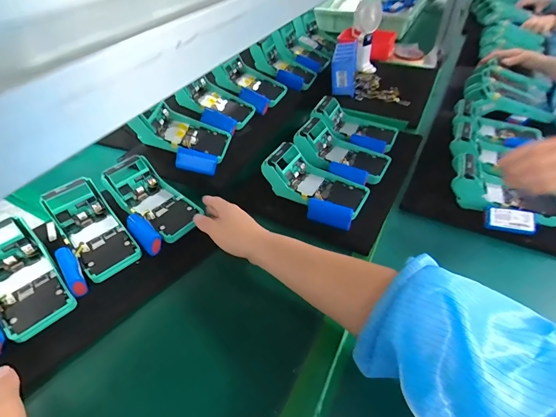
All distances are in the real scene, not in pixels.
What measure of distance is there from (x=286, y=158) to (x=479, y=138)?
395 mm

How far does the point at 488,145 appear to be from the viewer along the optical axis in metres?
0.636

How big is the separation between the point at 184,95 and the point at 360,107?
0.440 metres

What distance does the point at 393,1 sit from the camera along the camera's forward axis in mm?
1271

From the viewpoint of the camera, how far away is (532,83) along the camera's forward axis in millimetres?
724

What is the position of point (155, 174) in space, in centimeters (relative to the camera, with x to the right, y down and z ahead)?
(-21.1, -5.8, 54.4)

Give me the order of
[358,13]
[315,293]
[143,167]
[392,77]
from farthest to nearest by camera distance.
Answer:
1. [392,77]
2. [358,13]
3. [143,167]
4. [315,293]

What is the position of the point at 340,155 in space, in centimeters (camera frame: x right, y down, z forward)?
(12.1, -10.5, 61.7)

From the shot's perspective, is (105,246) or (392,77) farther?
(392,77)

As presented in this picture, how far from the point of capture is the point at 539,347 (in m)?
0.216

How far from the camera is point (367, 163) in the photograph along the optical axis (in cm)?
58.5

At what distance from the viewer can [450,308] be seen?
24.7 cm

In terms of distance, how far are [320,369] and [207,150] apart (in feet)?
1.304

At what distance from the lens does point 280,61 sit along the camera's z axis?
0.810 m

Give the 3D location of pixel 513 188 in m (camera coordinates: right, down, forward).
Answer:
(0.377, -0.032, 0.506)

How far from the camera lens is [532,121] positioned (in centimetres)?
67.6

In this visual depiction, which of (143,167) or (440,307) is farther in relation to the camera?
(143,167)

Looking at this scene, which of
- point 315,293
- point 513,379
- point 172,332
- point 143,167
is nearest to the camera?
point 513,379

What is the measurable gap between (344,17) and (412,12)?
23.0 centimetres

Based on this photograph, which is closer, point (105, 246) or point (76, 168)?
point (105, 246)

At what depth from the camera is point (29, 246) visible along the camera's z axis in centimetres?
44.3

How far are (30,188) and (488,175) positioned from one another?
847 mm

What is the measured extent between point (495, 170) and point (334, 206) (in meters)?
0.315
